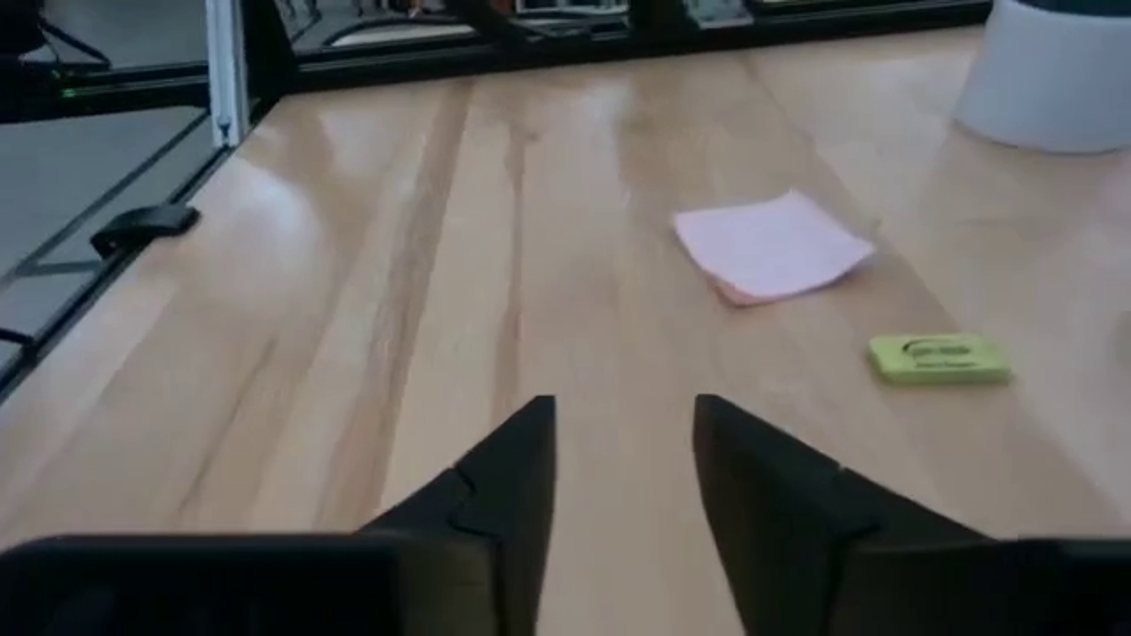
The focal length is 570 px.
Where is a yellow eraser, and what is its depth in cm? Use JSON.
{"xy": [941, 359], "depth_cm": 21.8}
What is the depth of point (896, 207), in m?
0.310
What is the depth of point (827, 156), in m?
0.359
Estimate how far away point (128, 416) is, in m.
0.241
